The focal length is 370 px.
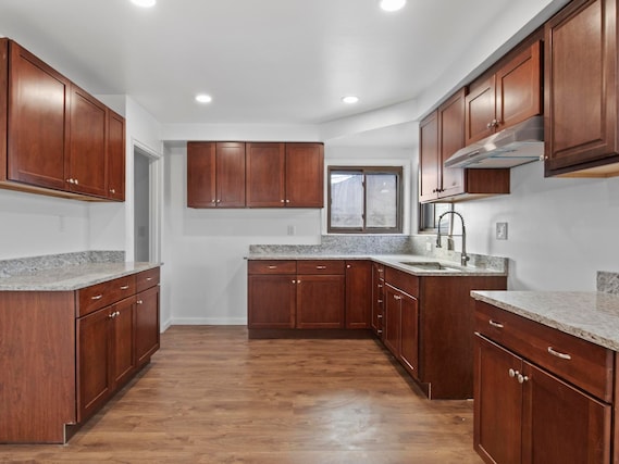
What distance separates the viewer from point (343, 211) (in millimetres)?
4804

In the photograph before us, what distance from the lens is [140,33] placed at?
2246 millimetres

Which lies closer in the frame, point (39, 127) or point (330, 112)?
point (39, 127)

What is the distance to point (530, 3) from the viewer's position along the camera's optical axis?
183cm

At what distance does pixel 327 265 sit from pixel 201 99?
6.85 ft

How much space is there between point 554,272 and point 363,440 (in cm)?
146

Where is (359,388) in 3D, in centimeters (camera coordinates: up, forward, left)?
(-117, 282, -37)

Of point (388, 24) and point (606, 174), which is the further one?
point (388, 24)

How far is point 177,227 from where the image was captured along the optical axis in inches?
180

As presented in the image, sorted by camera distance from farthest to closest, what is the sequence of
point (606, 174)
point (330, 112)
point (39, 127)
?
point (330, 112), point (39, 127), point (606, 174)

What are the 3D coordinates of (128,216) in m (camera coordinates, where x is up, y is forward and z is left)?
(0.14, 3.33, 1.64)

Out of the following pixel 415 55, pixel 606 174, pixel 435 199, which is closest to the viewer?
pixel 606 174

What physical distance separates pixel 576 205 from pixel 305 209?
293cm

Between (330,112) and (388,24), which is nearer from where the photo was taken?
(388,24)

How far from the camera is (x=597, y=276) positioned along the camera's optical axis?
190cm

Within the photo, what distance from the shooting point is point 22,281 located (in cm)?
205

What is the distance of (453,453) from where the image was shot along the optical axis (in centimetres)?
204

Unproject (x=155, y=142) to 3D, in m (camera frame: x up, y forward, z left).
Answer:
(0.98, 4.04, 1.70)

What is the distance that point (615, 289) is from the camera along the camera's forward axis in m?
1.80

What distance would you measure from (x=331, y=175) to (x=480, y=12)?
2.85 metres

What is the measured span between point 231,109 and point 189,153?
2.82 ft

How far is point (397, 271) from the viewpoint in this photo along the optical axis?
3.20 m

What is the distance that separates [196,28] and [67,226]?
190 centimetres
